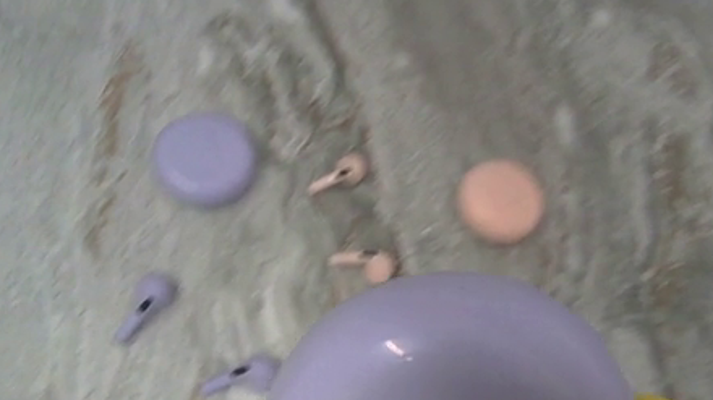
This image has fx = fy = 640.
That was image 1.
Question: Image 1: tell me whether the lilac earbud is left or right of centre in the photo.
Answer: left

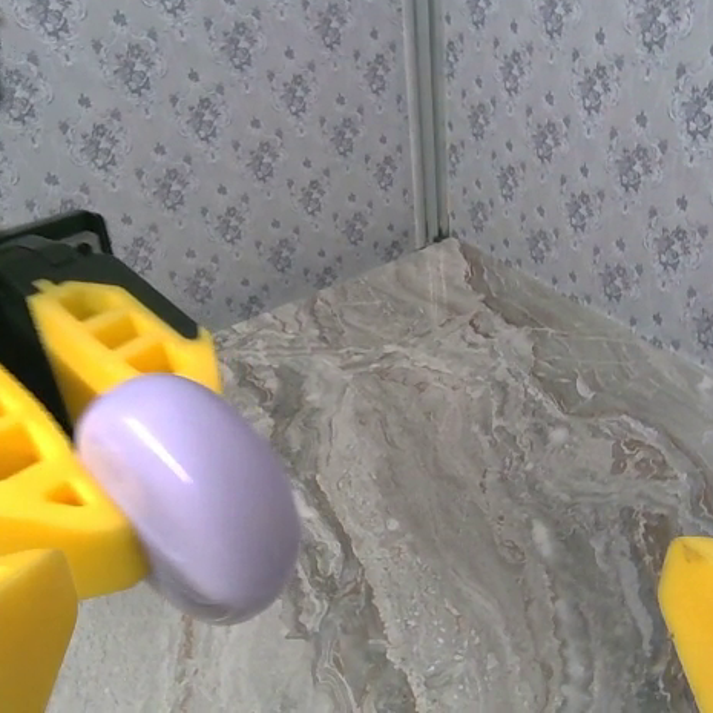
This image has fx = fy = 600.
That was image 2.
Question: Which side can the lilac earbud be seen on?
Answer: left

